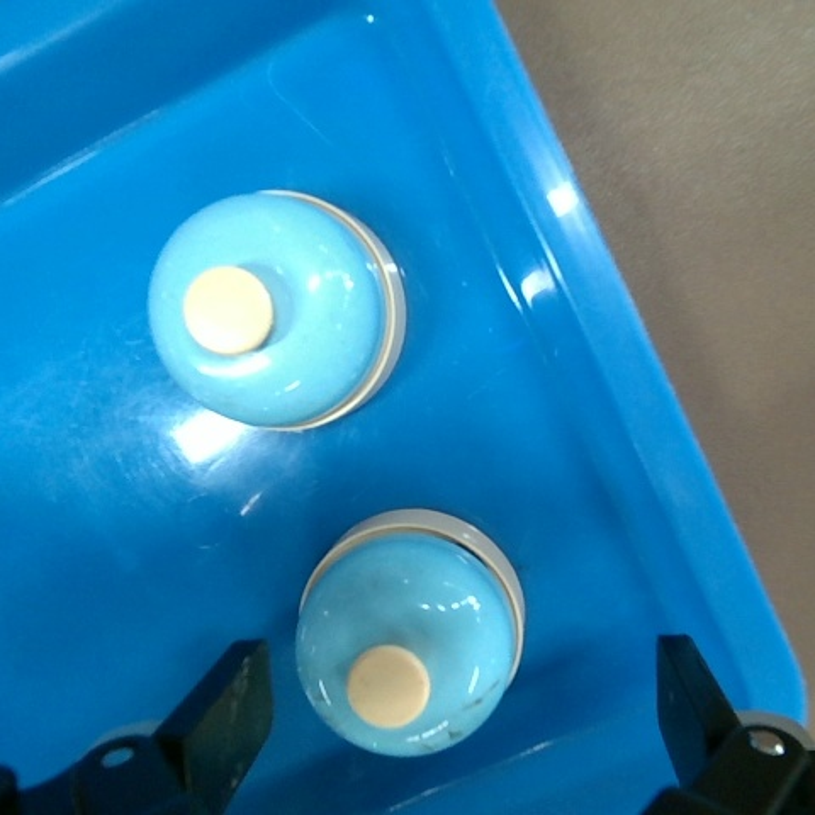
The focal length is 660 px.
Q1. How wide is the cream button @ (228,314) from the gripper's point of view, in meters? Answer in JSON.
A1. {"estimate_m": 0.019}

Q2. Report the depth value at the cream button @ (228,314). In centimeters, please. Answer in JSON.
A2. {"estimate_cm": 14.3}

